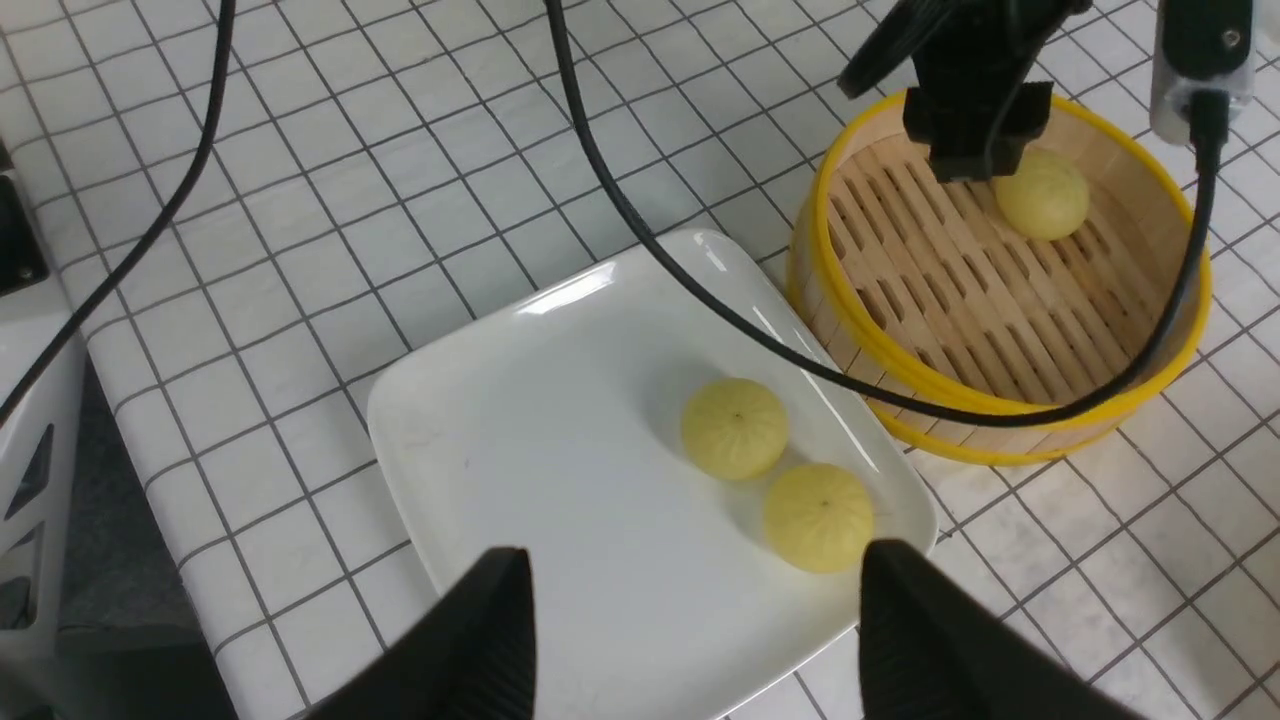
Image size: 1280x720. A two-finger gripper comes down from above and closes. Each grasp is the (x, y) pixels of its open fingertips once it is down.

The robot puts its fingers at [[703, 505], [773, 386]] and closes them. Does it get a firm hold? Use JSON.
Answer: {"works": true}

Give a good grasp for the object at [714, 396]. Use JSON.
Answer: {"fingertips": [[670, 421], [793, 450]]}

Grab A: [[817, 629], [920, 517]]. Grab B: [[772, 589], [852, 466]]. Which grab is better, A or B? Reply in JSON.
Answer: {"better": "B", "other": "slips"}

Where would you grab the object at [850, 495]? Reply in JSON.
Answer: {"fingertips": [[729, 529], [894, 519]]}

